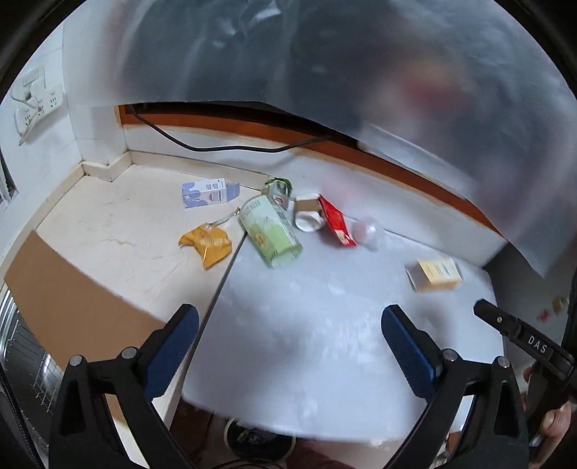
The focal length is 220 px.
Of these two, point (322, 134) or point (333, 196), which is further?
point (333, 196)

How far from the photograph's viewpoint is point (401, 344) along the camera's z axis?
83 millimetres

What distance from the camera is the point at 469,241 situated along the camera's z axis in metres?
0.388

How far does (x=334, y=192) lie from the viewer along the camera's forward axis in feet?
1.353

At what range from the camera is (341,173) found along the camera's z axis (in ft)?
1.238

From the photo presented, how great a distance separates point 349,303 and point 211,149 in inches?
14.01

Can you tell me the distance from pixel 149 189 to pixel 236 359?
393 millimetres

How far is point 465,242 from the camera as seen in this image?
1.296 ft

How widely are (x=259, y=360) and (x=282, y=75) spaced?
380mm

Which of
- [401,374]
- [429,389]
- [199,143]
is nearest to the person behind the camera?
[429,389]

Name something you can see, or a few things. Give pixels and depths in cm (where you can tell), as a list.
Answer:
- green paper cup (271,233): 31.3 cm
- white table (325,325): 30.0 cm
- yellow wrapper (207,244): 30.2 cm
- translucent plastic sheet (325,65): 21.6 cm
- black cable (216,148)
- cardboard sheet (72,299)

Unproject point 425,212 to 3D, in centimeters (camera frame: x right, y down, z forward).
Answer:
(27.6, -6.4, 38.1)

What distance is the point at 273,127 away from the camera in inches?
13.34

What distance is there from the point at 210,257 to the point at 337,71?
311mm

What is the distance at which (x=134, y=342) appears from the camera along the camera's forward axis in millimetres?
222

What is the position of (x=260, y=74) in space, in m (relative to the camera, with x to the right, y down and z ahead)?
(-0.037, -0.235, 0.239)

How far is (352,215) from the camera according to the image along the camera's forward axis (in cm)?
44.0

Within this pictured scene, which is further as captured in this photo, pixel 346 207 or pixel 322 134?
pixel 346 207
